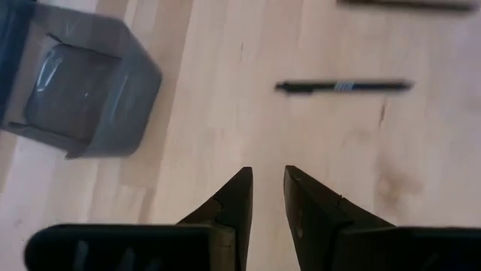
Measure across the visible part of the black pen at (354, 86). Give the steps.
Physical size ≈ 14.8 cm
Endpoints: (275, 87), (412, 86)
Size in pixels = √((412 − 275)² + (87 − 86)²) = 137 px
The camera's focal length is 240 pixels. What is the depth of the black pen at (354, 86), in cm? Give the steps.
Depth = focal length × physical size ÷ size in pixels = 240 × 14.8 ÷ 137 = 25.9 cm
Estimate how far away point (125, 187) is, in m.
0.290
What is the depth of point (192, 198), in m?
0.277
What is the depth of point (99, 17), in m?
0.234
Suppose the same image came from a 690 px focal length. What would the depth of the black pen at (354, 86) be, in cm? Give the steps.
Depth = focal length × physical size ÷ size in pixels = 690 × 14.8 ÷ 137 = 74.5 cm
